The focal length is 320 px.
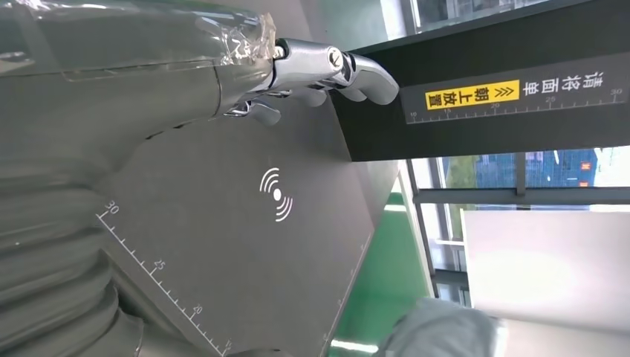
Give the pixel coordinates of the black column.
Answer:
[475, 104]

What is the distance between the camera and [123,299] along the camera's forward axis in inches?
7.95
